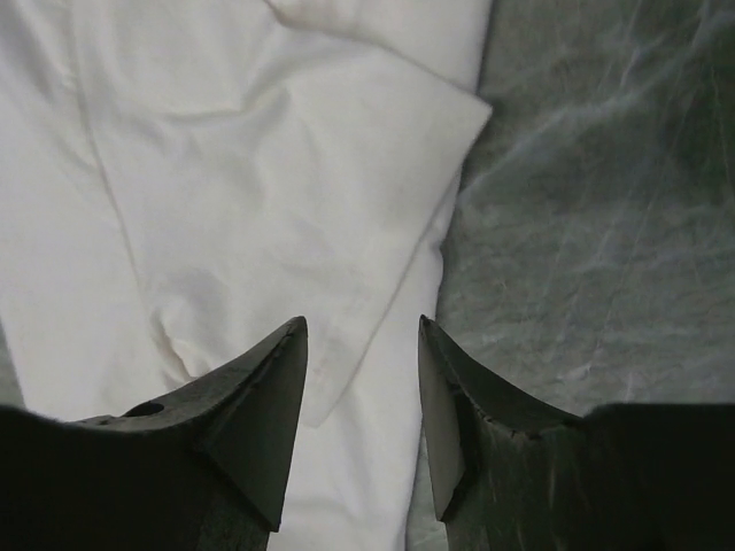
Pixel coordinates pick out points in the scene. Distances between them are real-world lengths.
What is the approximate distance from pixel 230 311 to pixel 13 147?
0.14 meters

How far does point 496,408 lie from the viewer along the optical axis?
3.05 inches

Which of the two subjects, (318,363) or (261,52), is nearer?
(261,52)

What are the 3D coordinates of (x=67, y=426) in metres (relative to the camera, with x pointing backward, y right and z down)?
(-0.041, -0.029, 0.014)

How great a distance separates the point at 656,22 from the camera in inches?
6.75

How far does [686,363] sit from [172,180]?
0.881ft

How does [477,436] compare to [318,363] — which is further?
[318,363]

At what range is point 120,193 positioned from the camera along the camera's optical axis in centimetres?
22.7

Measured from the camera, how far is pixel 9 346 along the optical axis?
0.904 feet

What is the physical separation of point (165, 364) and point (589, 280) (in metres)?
0.24

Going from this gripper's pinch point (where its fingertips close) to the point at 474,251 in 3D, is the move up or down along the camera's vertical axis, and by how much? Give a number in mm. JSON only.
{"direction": "up", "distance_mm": 29}

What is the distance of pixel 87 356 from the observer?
0.27 m

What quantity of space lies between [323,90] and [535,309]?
143mm

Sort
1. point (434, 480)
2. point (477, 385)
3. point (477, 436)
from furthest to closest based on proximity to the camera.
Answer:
point (434, 480) → point (477, 385) → point (477, 436)

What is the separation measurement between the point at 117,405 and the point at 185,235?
0.430 ft

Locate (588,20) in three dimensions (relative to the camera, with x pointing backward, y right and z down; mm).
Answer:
(-174, 83, -99)

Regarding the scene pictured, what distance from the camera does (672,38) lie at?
17.3 centimetres

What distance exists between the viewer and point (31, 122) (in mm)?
220

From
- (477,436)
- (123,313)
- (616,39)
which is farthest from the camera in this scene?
(123,313)

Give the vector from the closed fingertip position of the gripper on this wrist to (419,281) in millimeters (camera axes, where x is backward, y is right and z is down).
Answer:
(-75, 27, -14)

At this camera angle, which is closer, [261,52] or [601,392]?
[261,52]

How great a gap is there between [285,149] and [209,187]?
0.04m

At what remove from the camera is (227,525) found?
0.07m

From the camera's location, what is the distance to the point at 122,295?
25.0 centimetres

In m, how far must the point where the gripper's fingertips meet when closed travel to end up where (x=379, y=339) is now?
0.09

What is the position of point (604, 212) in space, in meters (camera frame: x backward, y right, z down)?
(-0.200, 0.102, -0.027)

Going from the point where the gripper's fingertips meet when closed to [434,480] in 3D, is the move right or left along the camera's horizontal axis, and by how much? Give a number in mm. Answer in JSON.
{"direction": "right", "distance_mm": 20}
